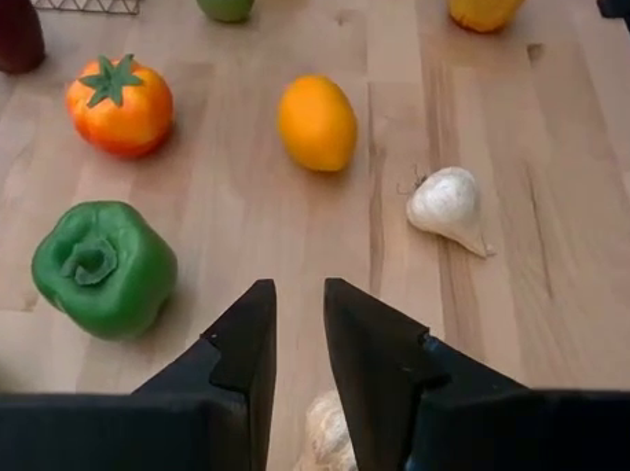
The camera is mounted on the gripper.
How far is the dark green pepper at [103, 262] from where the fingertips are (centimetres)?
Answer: approx 16.6 centimeters
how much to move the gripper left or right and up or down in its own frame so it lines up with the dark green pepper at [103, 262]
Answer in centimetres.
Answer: To center the dark green pepper at [103, 262] on the tool axis, the gripper moves 9.4 centimeters to the left and 4.7 centimeters down.
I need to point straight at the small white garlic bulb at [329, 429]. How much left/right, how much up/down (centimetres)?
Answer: Move 3.3 centimeters to the right and 14.6 centimeters down.
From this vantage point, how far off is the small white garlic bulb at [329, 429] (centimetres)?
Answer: I'd say 26.2 centimeters.
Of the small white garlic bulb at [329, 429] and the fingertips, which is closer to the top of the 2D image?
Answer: The fingertips are nearer the top of the 2D image than the small white garlic bulb at [329, 429].
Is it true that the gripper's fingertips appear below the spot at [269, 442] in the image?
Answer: No.
